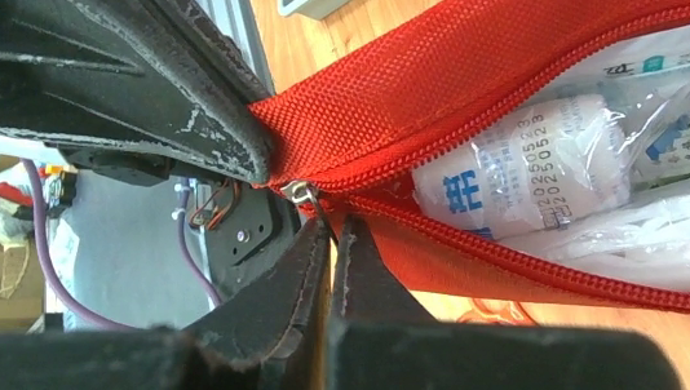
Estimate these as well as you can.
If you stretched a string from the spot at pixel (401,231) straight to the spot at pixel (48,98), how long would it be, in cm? Estimated: 9.7 cm.
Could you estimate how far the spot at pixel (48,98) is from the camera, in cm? Estimated at 14.3 cm.
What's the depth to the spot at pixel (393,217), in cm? Looks like 13.3 cm.
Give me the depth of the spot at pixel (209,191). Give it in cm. Maybe 51.7 cm.
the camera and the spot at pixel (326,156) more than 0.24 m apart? No.
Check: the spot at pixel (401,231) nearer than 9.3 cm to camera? No.
